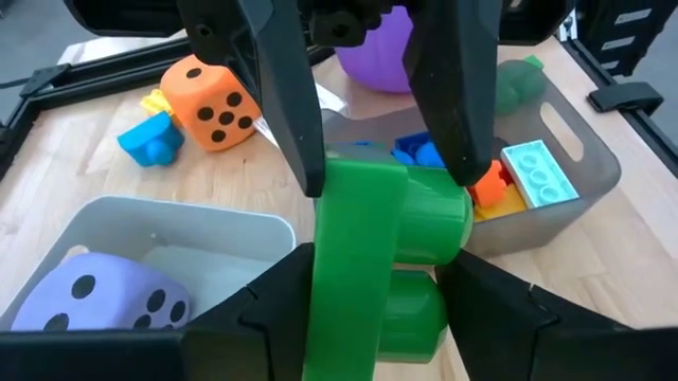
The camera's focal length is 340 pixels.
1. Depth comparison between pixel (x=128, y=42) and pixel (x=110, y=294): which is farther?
pixel (x=128, y=42)
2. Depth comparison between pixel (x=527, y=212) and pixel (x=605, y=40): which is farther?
pixel (x=605, y=40)
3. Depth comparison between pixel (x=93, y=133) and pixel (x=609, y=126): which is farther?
pixel (x=93, y=133)
